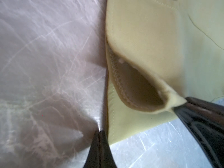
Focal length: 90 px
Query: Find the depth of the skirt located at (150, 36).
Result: 4.3 inches.
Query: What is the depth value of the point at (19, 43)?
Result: 2.2 inches.
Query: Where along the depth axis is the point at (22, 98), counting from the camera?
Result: 2.4 inches.
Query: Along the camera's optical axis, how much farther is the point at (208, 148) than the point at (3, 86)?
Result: 1.2 inches.
